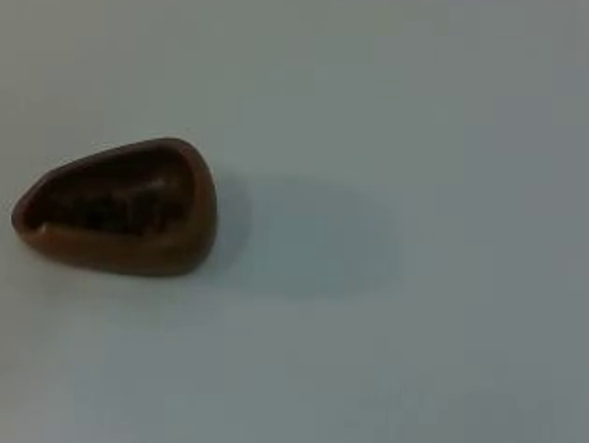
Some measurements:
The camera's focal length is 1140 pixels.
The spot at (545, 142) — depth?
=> approximately 57.2 centimeters
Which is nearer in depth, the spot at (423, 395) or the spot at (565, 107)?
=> the spot at (423, 395)
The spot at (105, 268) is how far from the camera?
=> approximately 51.3 centimeters
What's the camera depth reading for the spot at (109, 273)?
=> approximately 51.9 centimeters
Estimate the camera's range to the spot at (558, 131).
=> approximately 57.7 centimeters
